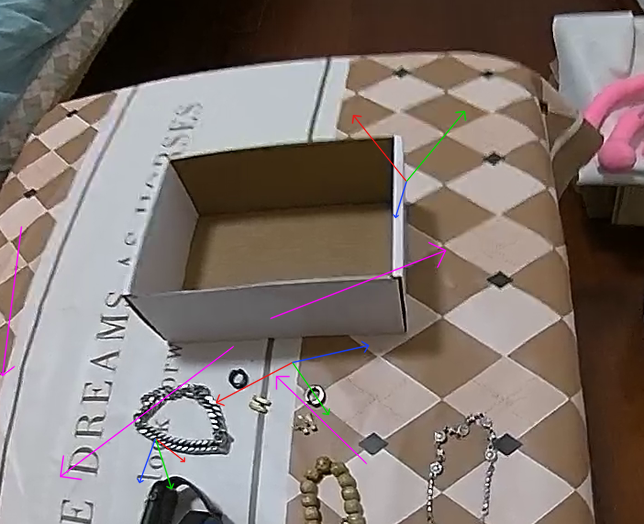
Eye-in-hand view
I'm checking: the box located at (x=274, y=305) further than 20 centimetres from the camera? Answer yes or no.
yes
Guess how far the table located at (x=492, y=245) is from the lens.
40.2 centimetres
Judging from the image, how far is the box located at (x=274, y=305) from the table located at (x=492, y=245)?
16.6 centimetres
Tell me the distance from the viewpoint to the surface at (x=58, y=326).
44.3 centimetres
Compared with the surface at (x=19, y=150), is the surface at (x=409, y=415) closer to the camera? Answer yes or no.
yes
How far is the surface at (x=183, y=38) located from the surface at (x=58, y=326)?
126.3 centimetres
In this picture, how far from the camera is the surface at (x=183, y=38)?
149.3 centimetres
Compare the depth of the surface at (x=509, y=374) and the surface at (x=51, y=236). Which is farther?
the surface at (x=51, y=236)
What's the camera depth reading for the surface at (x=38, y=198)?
54.2 centimetres
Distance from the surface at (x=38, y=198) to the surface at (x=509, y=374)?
48.9 centimetres
